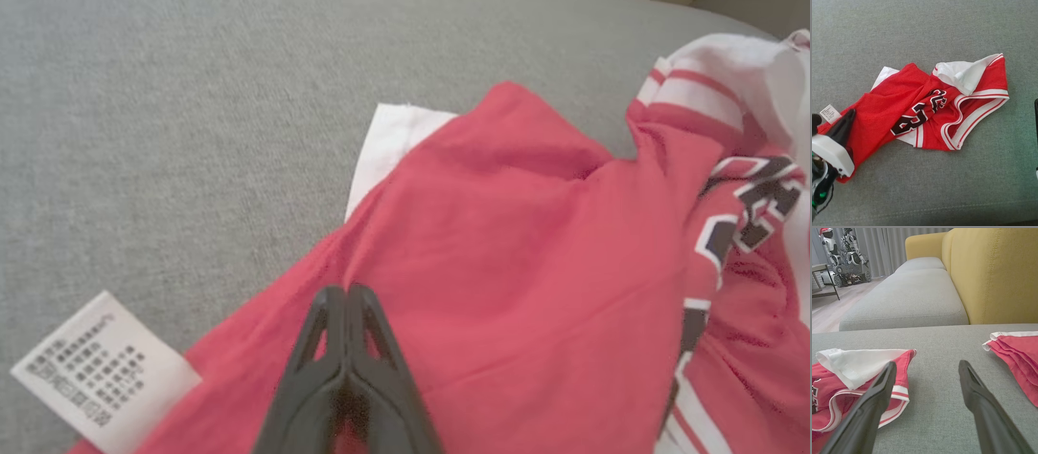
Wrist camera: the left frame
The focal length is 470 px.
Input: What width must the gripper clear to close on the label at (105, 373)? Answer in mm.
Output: Probably around 31 millimeters.
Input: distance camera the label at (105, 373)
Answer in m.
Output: It's roughly 0.104 meters from the lens.
